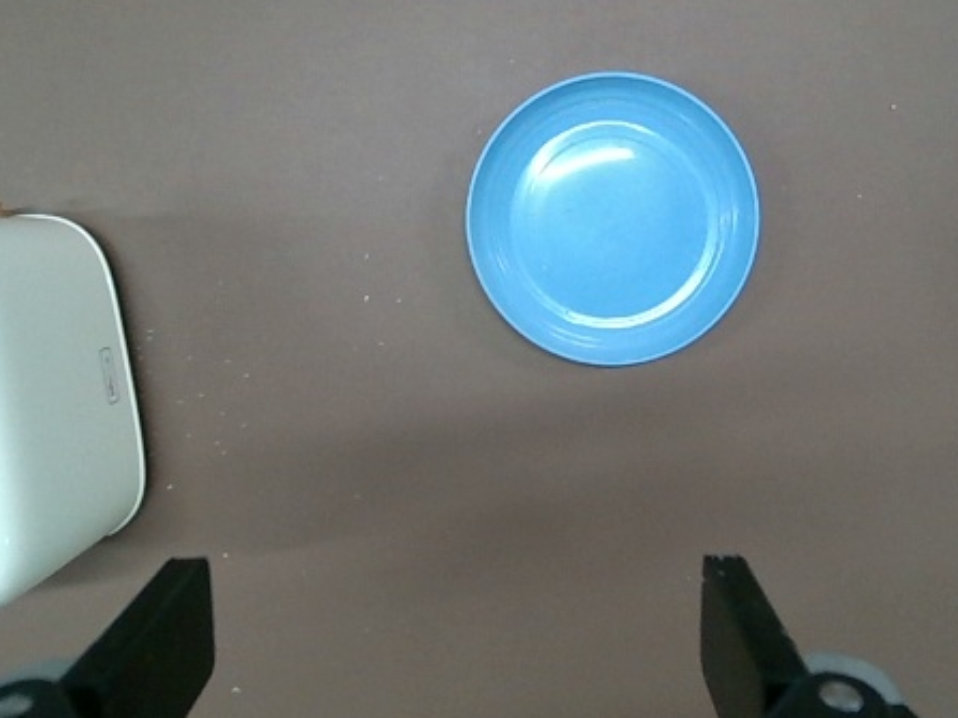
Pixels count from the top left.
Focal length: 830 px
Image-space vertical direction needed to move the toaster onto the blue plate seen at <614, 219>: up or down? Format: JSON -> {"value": "up"}
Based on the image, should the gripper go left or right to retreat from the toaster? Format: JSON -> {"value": "right"}
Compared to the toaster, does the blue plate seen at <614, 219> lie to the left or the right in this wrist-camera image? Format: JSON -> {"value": "right"}
